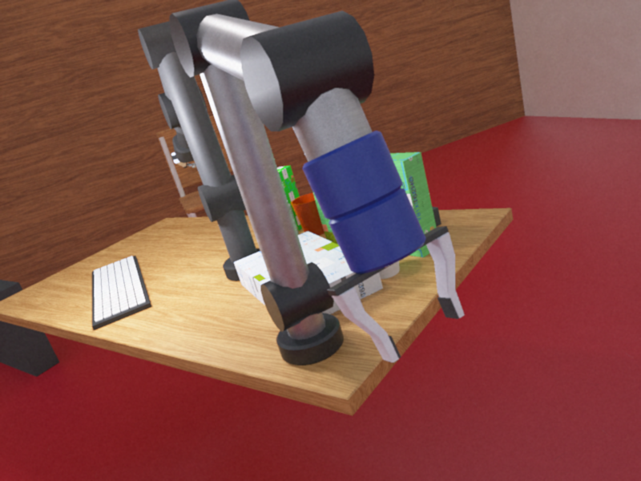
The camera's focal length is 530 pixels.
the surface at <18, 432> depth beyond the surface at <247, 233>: 0.87 metres
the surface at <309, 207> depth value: 1.30 metres
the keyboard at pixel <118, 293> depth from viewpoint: 1.30 metres
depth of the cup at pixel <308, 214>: 1.31 metres
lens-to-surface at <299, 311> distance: 0.78 metres
